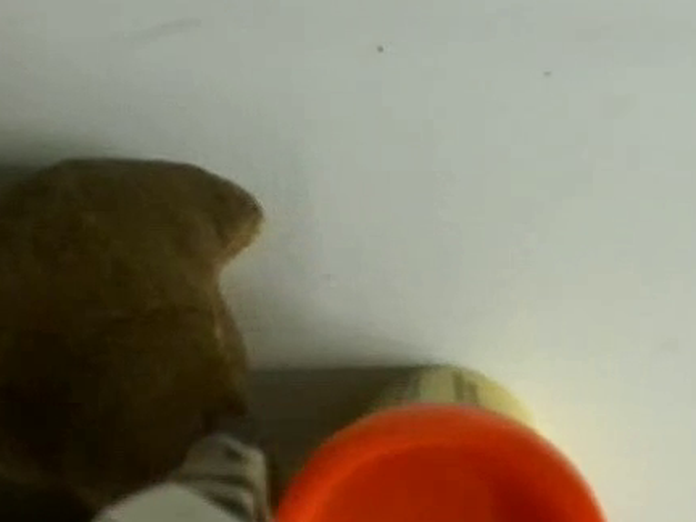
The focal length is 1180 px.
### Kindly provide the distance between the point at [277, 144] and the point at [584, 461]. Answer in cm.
8.0 cm.

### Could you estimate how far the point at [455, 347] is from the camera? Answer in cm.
21.5 cm.

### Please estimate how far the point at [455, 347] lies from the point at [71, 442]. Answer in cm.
7.2 cm.

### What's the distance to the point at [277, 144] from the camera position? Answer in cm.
21.1 cm.

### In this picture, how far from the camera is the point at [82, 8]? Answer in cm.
21.1 cm.

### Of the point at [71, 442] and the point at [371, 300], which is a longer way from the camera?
The point at [371, 300].

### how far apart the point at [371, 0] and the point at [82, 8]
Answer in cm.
5.1 cm.

